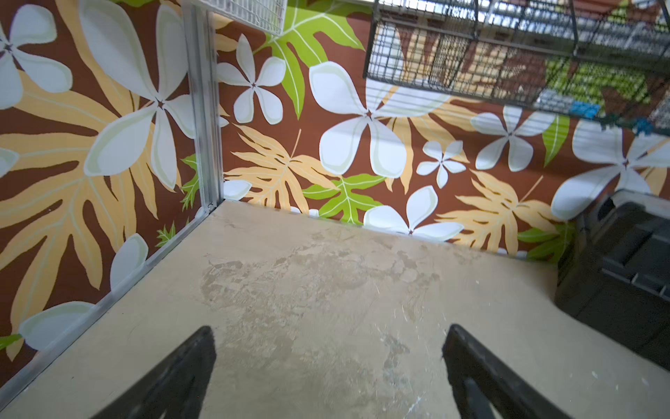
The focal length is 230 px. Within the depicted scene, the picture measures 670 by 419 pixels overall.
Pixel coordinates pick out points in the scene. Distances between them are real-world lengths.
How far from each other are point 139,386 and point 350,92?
46.4cm

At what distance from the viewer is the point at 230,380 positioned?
0.790ft

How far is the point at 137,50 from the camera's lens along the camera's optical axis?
1.037ft

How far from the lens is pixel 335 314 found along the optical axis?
0.325 meters

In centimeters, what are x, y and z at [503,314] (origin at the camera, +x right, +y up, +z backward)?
(27.2, -16.2, -37.4)

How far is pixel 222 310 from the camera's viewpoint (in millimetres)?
303

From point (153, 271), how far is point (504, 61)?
635mm

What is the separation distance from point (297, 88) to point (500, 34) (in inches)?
13.76

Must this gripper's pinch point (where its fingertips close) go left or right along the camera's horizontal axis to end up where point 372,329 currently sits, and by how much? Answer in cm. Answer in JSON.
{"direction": "right", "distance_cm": 5.3}

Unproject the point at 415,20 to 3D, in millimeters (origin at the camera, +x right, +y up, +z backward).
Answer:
(135, 285, -385)

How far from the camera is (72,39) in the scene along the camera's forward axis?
24.1 centimetres

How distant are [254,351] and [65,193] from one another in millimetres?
268

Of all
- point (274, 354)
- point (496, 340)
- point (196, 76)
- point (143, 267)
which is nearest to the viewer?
point (274, 354)

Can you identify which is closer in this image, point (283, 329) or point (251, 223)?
point (283, 329)

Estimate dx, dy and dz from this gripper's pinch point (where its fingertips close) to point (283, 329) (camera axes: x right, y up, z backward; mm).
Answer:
(-61, -95, -200)

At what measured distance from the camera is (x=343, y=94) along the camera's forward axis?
45.0 centimetres

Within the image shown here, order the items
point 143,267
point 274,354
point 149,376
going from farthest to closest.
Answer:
1. point 143,267
2. point 274,354
3. point 149,376

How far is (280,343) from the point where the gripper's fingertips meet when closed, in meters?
0.221

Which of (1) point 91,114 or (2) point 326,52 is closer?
(1) point 91,114

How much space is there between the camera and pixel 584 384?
29.6cm

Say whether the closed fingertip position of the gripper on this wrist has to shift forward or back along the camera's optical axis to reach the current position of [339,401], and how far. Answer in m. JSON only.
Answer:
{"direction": "forward", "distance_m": 0.145}

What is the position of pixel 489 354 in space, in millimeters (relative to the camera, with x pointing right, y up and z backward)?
(51, -45, -77)

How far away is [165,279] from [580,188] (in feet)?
2.532

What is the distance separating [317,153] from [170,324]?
14.37 inches

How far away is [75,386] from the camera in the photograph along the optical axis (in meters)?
0.217

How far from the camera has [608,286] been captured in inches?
13.60

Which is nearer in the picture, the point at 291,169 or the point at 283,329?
the point at 283,329
